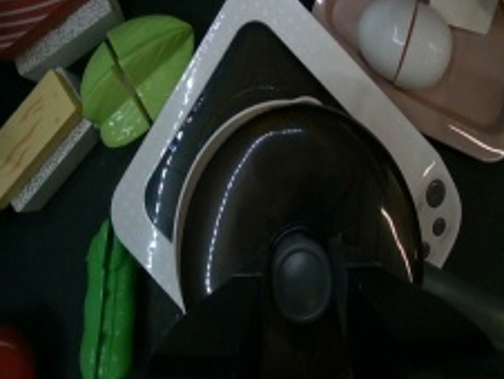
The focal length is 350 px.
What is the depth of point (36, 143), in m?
0.218
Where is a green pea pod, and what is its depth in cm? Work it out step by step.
Location: (105, 357)
Edge pixels: (85, 314), (134, 317)
Apparent size = √((134 - 85)² + (317 - 314)²) = 49 px
Real size ≈ 3.1 cm
Depth = focal length · real size / apparent size = 350 · 3.1 / 49 = 22.1 cm
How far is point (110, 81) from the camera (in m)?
0.208
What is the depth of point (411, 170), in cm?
23.1
